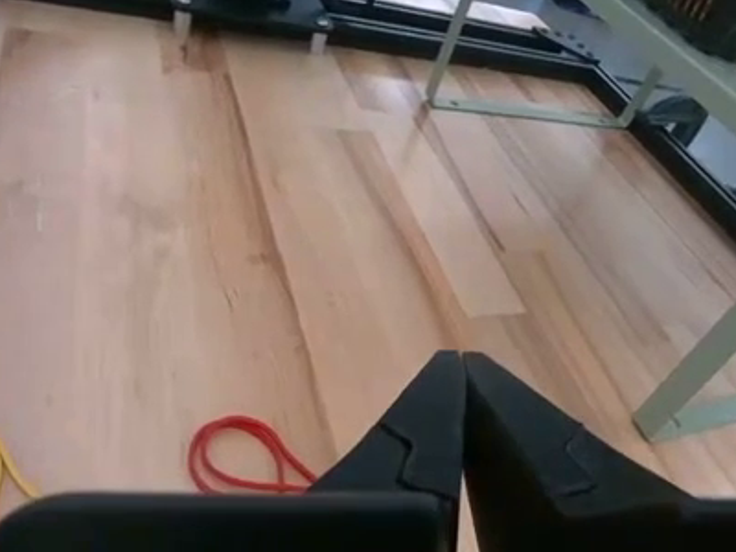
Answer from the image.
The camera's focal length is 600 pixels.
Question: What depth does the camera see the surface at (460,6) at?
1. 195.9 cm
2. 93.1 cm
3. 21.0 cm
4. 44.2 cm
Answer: 4. 44.2 cm

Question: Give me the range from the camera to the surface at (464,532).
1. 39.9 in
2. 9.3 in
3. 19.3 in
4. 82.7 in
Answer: 2. 9.3 in

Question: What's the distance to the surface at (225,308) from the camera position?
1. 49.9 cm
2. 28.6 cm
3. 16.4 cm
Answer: 2. 28.6 cm

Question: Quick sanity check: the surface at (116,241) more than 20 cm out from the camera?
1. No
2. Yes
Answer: 2. Yes

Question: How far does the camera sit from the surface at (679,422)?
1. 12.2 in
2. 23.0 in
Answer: 1. 12.2 in

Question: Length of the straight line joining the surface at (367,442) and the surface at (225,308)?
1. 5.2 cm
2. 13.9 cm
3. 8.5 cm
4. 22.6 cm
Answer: 4. 22.6 cm

